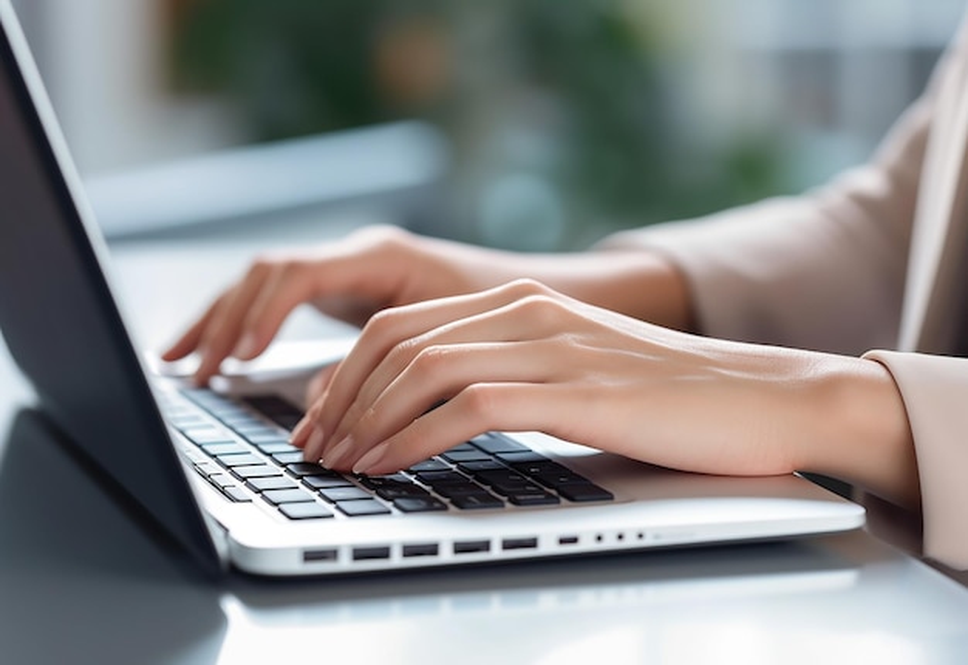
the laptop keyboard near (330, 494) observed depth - 0.69 m.
